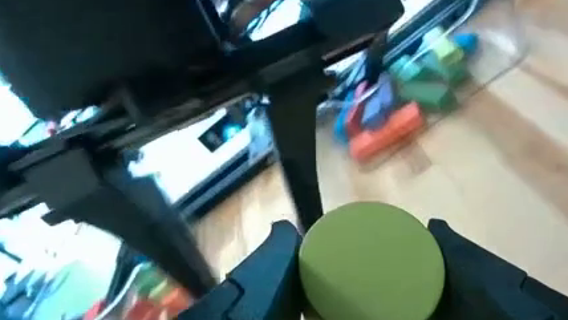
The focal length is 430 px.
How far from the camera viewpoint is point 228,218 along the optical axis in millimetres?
621

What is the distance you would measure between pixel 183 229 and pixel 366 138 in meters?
0.34

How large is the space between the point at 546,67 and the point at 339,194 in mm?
246

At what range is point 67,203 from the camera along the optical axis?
0.487 ft

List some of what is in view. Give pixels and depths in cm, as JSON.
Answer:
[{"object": "green cylinder", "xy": [369, 275], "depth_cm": 8.5}]

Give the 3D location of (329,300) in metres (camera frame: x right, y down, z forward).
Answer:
(0.009, 0.028, 0.083)

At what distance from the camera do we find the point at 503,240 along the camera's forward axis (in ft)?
1.00

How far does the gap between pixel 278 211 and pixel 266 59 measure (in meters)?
0.40

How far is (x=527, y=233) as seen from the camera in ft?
0.97

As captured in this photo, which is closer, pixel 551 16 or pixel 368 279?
pixel 368 279

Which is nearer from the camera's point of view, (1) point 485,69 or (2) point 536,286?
(2) point 536,286

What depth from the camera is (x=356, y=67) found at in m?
0.60

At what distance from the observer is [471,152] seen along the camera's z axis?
0.39 m

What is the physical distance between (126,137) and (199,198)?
1.764 feet

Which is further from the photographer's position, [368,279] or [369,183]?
[369,183]

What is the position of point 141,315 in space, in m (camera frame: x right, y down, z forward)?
(-0.167, 0.183, 0.515)

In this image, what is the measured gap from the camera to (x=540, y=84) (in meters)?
0.39

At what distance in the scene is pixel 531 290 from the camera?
65 millimetres
